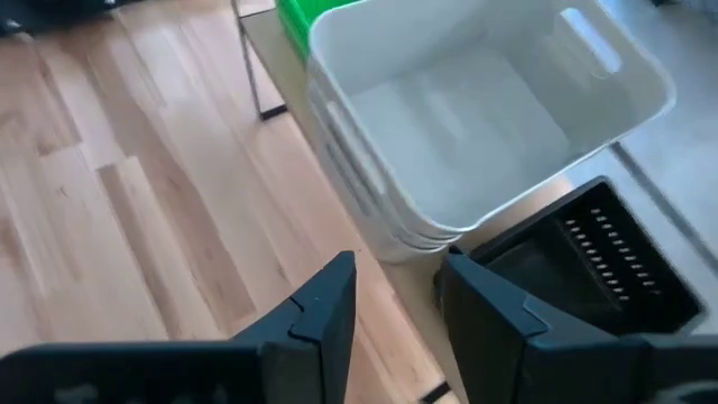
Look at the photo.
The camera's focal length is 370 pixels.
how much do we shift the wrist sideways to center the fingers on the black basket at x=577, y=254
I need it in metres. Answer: Right: 0.165 metres.
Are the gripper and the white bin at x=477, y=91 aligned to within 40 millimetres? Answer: No.
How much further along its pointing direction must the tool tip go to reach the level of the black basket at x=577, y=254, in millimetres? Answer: 171 millimetres.
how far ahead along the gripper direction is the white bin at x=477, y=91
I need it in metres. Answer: 0.219 metres.
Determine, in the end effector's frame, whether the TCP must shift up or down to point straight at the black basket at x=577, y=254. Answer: Down.
